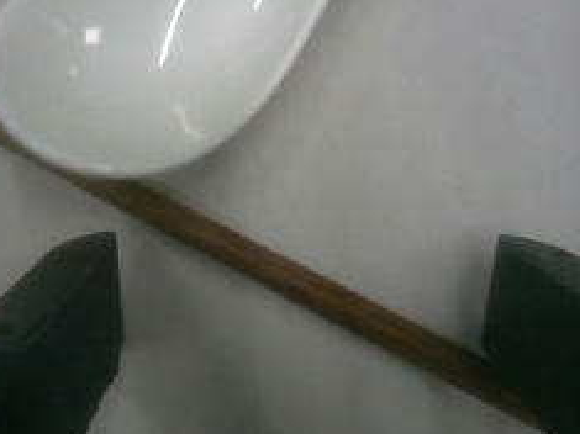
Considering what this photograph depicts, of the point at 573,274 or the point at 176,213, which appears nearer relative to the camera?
the point at 573,274

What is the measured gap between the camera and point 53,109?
0.084 meters

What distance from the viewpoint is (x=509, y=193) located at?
0.108 meters

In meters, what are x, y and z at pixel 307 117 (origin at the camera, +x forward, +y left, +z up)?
(0.107, -0.003, 0.020)

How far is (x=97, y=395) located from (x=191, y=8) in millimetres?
67

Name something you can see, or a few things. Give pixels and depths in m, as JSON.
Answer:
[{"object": "brown chopstick", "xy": [262, 260], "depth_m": 0.104}]

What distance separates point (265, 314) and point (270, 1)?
58mm

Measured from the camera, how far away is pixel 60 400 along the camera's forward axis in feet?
0.210

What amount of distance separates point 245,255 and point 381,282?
0.027 m

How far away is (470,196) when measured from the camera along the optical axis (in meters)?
0.108

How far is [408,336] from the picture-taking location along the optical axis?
0.105m

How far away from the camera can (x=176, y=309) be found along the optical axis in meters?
0.103

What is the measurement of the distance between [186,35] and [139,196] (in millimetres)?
32

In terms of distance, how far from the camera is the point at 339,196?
0.106 metres

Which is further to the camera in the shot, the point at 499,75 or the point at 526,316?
the point at 499,75

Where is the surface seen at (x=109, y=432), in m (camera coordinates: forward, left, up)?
(0.101, 0.035, -0.042)

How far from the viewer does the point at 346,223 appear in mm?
106
